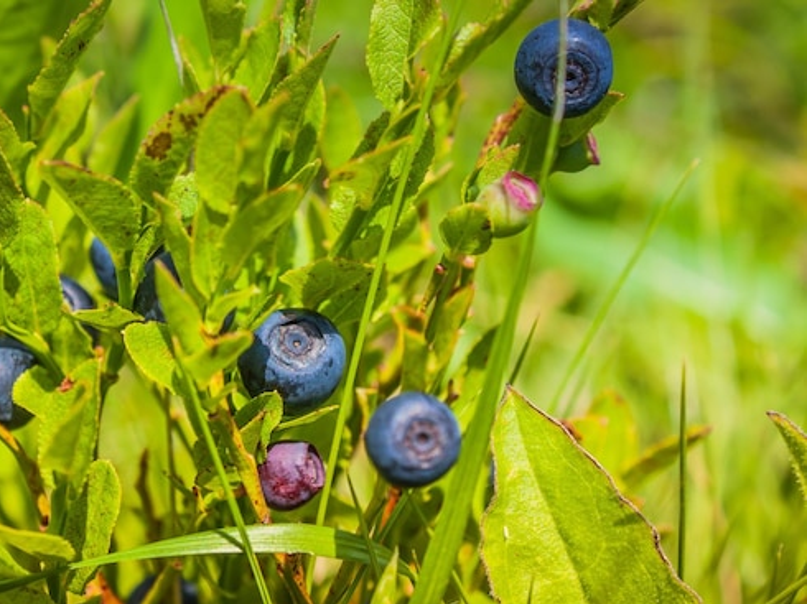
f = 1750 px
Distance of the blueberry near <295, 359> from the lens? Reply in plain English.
It's 13.4 cm away.
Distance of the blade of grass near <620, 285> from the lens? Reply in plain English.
It's 15.4 cm away.
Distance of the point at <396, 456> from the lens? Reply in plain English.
It's 12.8 cm away.
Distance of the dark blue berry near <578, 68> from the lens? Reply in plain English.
It's 13.7 cm away.
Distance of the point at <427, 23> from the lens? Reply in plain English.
It's 13.9 cm away.
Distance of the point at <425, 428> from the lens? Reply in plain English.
It's 12.9 cm away.
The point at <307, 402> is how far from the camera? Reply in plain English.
I'd estimate 13.7 cm.
